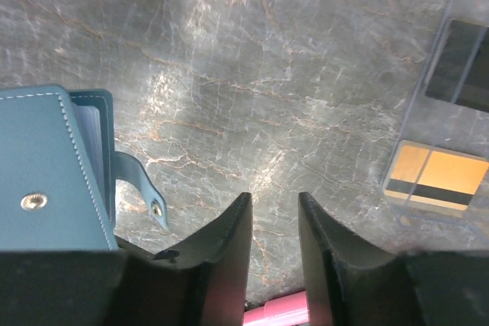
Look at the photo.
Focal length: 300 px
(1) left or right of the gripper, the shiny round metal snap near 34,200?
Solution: Left
